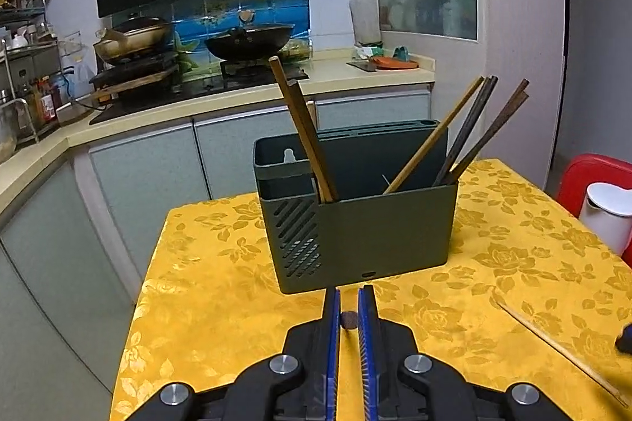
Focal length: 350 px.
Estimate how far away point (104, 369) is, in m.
0.81
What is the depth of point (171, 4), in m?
1.13
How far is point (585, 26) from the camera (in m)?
1.54
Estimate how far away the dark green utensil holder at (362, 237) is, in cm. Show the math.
True size ≈ 20.4 cm
Opposite edges: (263, 218), (457, 186)
Apparent size = √((457 − 263)² + (218 − 186)²) = 197 px
Distance from the camera = focal length × true size / apparent size = 350 × 20.4 / 197 = 36.2 cm
